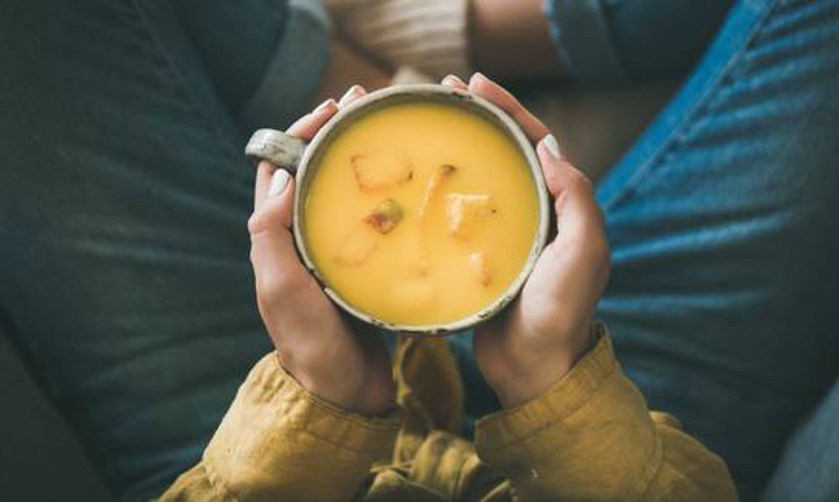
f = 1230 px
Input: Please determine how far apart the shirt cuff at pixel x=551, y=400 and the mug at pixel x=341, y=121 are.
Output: 16.5 centimetres
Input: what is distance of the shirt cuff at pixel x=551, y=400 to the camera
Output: 58.4 centimetres
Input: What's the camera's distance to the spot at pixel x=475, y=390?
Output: 73.9 centimetres
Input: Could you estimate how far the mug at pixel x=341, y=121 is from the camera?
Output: 56.0 centimetres
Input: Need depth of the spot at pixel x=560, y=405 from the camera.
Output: 58.4 centimetres
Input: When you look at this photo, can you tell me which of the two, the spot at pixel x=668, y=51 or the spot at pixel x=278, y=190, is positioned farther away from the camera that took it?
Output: the spot at pixel x=668, y=51
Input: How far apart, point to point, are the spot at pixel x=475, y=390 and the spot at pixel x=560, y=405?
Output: 16.0 centimetres
